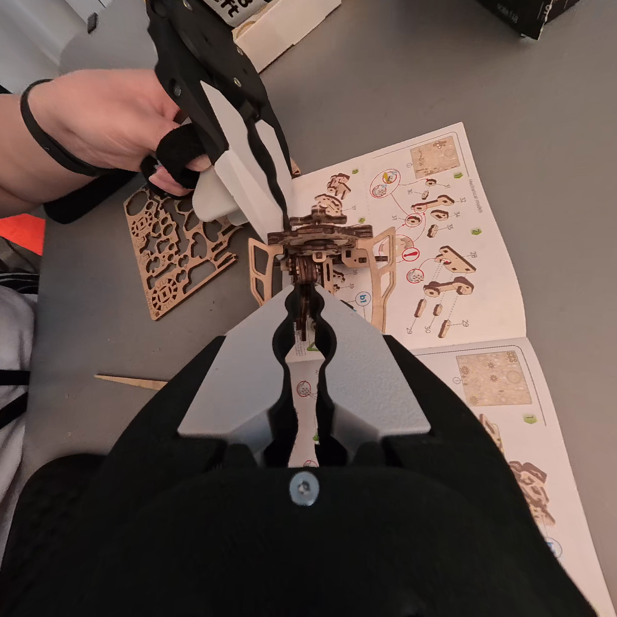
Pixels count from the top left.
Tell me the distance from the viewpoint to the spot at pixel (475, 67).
about 18.5 cm
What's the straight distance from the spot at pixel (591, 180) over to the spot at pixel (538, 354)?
about 10.3 cm
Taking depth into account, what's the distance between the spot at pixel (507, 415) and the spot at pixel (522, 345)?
about 3.7 cm
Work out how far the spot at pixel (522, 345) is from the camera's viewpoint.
about 13.6 cm
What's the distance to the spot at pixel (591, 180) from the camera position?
about 14.4 cm
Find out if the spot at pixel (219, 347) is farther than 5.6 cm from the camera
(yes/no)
yes
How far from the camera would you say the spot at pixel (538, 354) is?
about 13.3 cm
